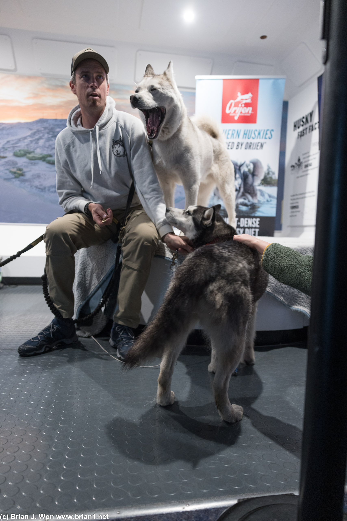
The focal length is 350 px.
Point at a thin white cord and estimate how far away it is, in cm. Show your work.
Location: (121, 360)
Edges: (90, 335), (158, 367)
Size in the image = sqrt((158 - 90)^2 + (367 - 335)^2) = 75 px
Actual size: about 29.7 cm
Distance from the camera = focal length * actual size / size in the image = 350 * 29.7 / 75 = 138.6 cm
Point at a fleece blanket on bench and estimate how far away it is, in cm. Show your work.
Location: (104, 267)
Edges: (75, 281), (308, 298)
Size in the image = sqrt((308 - 75)^2 + (298 - 281)^2) = 234 px
Actual size: about 113.1 cm
Distance from the camera = focal length * actual size / size in the image = 350 * 113.1 / 234 = 169.2 cm
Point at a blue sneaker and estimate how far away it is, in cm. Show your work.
Location: (50, 338)
Edges: (19, 354), (74, 325)
Size in the image = sqrt((74 - 19)^2 + (354 - 325)^2) = 62 px
Actual size: about 27.0 cm
Distance from the camera = focal length * actual size / size in the image = 350 * 27.0 / 62 = 152.4 cm
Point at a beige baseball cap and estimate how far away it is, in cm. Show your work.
Location: (87, 56)
Edges: (72, 57), (105, 60)
Size in the image = sqrt((105 - 72)^2 + (60 - 57)^2) = 33 px
Actual size: about 15.3 cm
Distance from the camera = focal length * actual size / size in the image = 350 * 15.3 / 33 = 162.3 cm
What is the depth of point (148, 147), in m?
1.644
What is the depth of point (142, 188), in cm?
157.6
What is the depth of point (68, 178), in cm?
170.3
